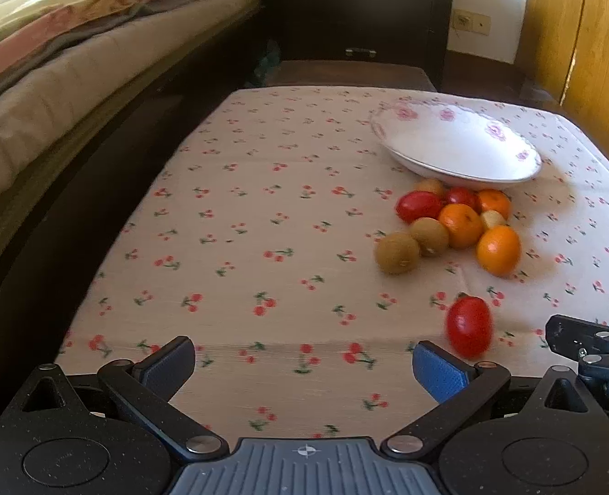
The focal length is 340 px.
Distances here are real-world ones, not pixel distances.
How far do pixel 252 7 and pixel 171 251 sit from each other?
2.713 feet

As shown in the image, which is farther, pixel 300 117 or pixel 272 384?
pixel 300 117

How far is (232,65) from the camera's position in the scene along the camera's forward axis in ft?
1.997

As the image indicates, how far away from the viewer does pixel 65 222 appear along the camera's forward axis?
219mm

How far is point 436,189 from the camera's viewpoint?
0.262 m

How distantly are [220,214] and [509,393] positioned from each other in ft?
0.789

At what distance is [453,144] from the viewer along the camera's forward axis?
0.348 m

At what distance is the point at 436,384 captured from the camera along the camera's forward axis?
10.7cm

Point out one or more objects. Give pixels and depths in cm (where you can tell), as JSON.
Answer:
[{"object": "quilt", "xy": [34, 92]}, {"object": "dark dresser", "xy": [357, 10], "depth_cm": 83.5}, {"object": "white floral bowl", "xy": [458, 148], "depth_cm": 34.2}, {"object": "cherry-print cloth", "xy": [261, 239], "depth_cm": 25.1}]

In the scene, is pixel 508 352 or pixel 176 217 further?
pixel 176 217

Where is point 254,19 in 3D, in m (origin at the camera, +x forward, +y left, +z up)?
(0.731, 0.129, 0.587)

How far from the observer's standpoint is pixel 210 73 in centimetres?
50.5

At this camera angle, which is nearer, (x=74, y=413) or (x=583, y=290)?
(x=74, y=413)

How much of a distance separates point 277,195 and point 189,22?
1.130 ft

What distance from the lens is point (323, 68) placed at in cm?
56.4

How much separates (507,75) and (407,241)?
4.960ft

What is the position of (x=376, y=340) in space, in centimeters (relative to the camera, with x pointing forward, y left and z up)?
(19.3, -4.3, -5.4)

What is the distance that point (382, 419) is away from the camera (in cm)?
15.9
